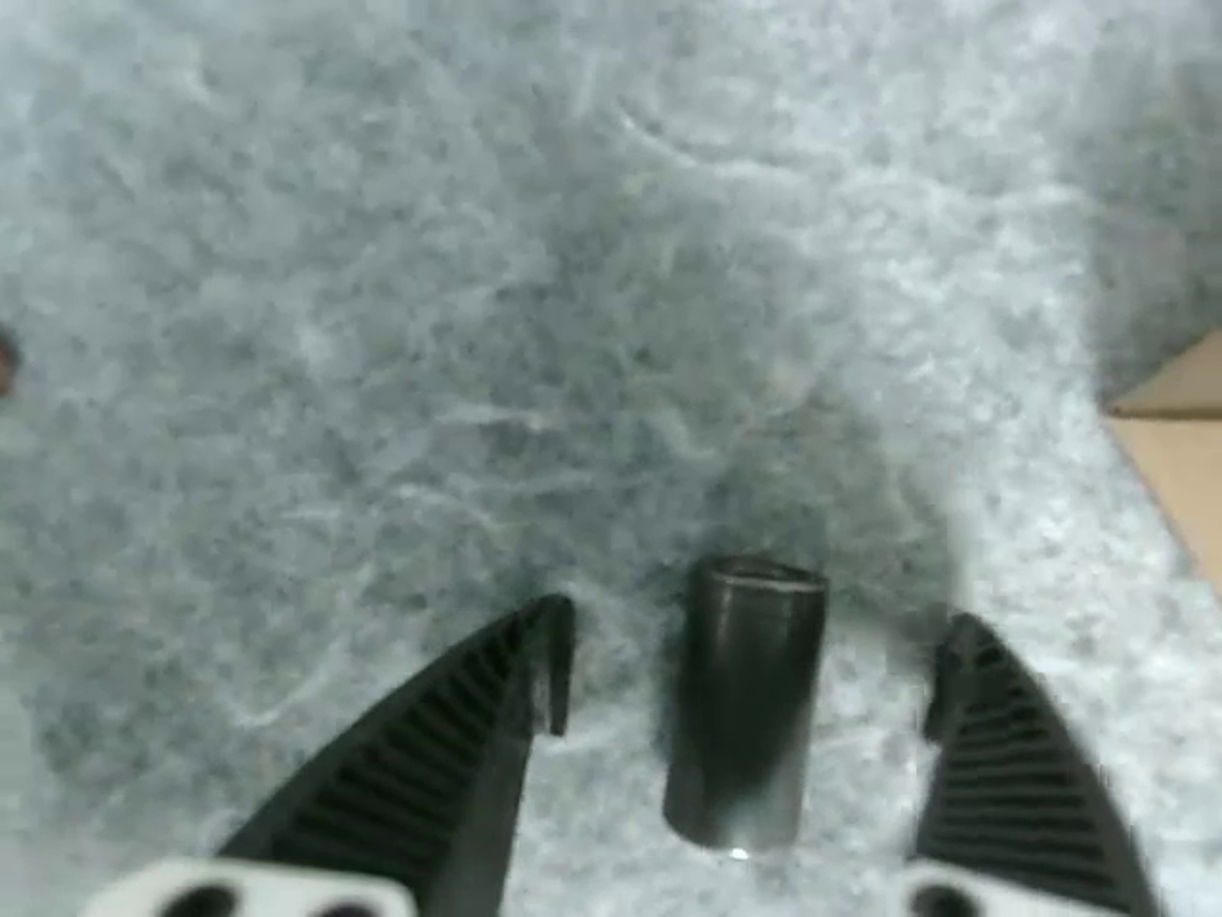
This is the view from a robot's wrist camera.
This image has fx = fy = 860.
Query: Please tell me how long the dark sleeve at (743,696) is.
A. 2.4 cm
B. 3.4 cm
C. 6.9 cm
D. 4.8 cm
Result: B
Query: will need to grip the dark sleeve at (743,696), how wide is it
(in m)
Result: 0.016 m
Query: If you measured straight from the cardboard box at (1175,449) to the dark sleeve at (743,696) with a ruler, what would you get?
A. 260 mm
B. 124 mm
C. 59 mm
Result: C
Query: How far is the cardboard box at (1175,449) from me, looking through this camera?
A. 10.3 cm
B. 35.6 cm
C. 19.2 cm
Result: A
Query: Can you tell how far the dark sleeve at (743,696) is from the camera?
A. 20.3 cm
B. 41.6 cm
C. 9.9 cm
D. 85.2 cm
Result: C
